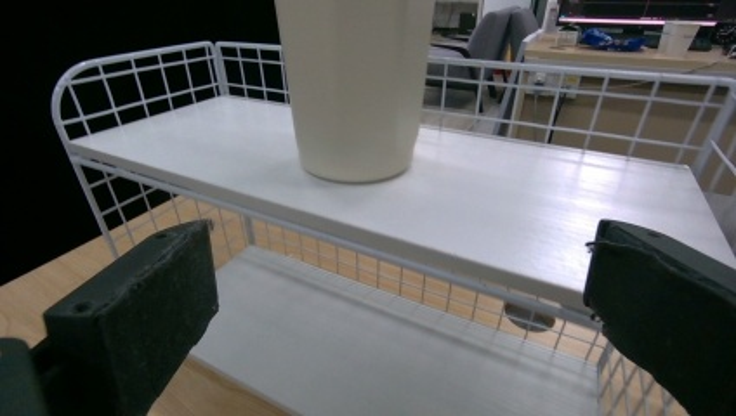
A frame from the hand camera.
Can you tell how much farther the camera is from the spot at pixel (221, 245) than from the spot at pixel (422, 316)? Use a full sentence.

Depth-wise, the spot at pixel (221, 245) exceeds the spot at pixel (422, 316) by 13.3 centimeters.

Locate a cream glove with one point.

I can't see the cream glove here.

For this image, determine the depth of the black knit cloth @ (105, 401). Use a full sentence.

This image doesn't seem to have a black knit cloth in it.

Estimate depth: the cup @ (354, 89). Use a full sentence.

The cup @ (354, 89) appears at a camera distance of 19.1 centimeters.

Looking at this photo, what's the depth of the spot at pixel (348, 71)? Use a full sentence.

The spot at pixel (348, 71) appears at a camera distance of 18.5 centimeters.

